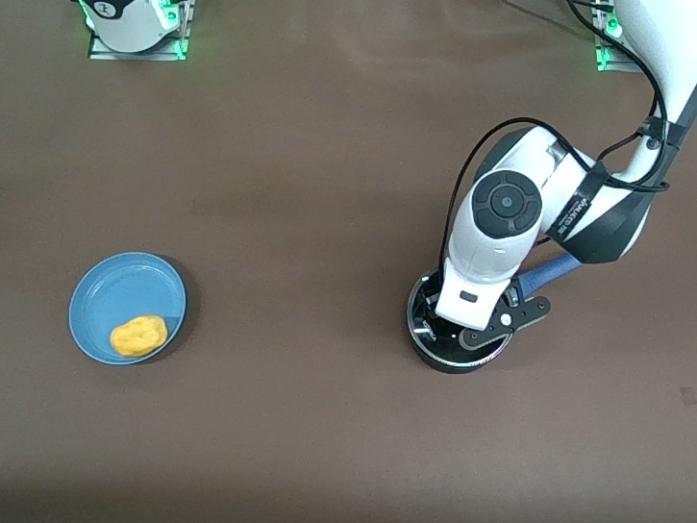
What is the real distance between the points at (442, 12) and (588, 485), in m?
0.929
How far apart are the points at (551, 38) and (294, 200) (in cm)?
61.7
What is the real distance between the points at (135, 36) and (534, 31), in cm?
79.1
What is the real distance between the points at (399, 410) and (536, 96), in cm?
66.6
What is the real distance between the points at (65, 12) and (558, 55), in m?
1.005
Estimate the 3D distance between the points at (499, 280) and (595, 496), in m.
0.486
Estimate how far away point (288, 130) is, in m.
1.207
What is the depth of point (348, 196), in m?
1.160
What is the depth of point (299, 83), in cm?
123.8
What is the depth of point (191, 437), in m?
1.021
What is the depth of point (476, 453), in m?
1.013
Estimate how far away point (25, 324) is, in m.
1.082
